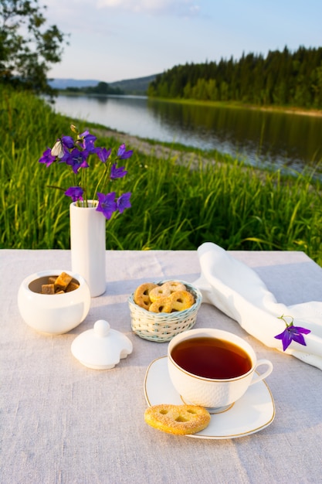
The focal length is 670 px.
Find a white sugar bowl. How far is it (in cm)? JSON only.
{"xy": [52, 304], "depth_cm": 88.5}
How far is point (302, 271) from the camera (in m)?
1.20
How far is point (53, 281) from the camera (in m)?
0.94
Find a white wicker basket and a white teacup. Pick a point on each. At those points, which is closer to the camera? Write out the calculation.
White wicker basket: pixel (164, 319), depth ≈ 88.6 cm
White teacup: pixel (212, 366), depth ≈ 78.7 cm
Comparison: 78.7 < 88.6
Closer to the camera: white teacup
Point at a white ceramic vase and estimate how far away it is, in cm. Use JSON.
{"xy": [89, 246], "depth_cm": 101.0}
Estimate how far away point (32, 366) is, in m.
0.85
